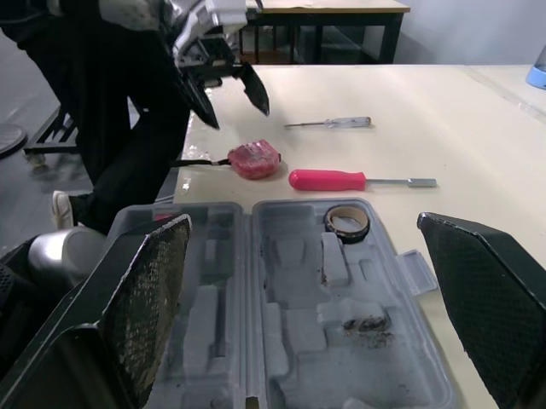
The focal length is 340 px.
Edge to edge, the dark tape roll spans 4.1 cm.
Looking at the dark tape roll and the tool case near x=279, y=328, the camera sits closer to the tool case.
